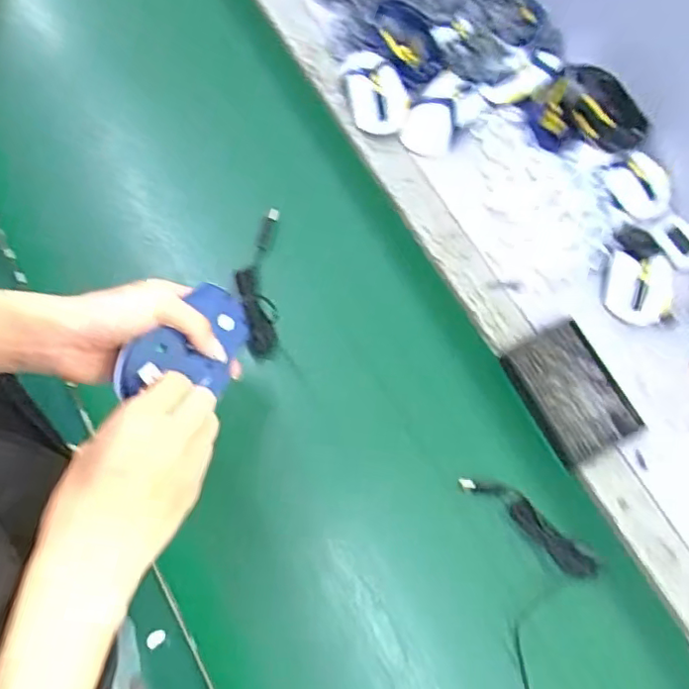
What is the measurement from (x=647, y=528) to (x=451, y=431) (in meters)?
0.215

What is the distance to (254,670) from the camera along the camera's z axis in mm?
526

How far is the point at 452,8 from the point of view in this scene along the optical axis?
2.303 feet

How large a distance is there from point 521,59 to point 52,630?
0.734m

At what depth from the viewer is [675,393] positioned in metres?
0.615

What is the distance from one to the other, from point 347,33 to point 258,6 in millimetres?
130

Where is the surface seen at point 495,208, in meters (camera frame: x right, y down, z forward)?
(0.174, -0.157, 0.659)

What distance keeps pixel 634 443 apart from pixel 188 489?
456mm

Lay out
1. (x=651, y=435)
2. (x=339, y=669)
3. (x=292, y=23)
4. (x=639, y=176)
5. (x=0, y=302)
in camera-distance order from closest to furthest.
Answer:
(x=0, y=302) → (x=339, y=669) → (x=651, y=435) → (x=639, y=176) → (x=292, y=23)

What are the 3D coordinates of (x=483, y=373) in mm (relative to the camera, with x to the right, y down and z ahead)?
(145, 31, 599)

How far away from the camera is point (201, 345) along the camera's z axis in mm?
429

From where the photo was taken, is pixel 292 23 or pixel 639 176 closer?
pixel 639 176

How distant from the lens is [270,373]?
0.602 m

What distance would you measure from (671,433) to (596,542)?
151mm

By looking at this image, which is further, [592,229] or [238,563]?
[592,229]

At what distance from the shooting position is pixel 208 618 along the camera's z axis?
0.539 meters

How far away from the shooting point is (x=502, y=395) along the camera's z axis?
591 mm

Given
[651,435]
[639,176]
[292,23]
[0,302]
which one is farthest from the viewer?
[292,23]

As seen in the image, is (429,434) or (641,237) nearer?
(429,434)

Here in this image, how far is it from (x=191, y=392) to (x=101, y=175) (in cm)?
78.8

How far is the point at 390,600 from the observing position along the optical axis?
21.79 inches

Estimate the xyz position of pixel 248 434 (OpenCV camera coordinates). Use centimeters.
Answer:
(-9.9, 9.3, 59.4)

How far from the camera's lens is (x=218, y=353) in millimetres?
433
